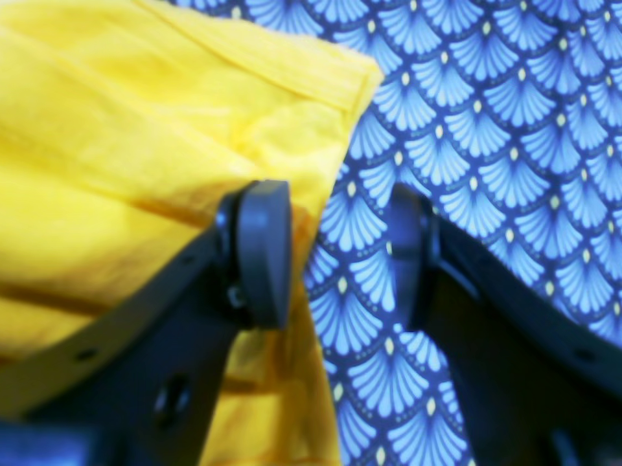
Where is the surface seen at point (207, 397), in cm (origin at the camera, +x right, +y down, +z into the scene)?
(-2.5, 4.0, 8.9)

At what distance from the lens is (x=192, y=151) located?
0.113 m

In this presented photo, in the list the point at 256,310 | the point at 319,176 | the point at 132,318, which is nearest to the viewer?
the point at 132,318

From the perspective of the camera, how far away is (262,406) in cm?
11.7

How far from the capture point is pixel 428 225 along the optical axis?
8.6 centimetres

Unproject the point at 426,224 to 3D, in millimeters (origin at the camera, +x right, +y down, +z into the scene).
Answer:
(29, -2, 86)

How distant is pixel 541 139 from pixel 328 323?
137mm

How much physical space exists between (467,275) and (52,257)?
4.33 inches

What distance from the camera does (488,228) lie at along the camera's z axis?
0.498 feet

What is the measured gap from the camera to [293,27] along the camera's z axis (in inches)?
5.94

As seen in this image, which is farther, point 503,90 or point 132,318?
point 503,90

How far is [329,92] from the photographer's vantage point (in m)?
0.137

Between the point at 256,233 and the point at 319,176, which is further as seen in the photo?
the point at 319,176

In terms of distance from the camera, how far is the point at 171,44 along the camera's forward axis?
0.418 ft

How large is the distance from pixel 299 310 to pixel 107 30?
0.114 metres

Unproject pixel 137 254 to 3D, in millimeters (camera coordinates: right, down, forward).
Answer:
(-51, 6, 110)

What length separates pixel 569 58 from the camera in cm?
17.7

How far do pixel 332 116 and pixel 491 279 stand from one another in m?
0.093

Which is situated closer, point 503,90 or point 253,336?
point 253,336

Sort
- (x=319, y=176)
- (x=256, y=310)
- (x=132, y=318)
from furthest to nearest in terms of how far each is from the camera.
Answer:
1. (x=319, y=176)
2. (x=256, y=310)
3. (x=132, y=318)

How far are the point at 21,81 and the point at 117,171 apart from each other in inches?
1.33

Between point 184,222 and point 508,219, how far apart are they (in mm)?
135

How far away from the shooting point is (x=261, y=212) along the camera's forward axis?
8.5 centimetres
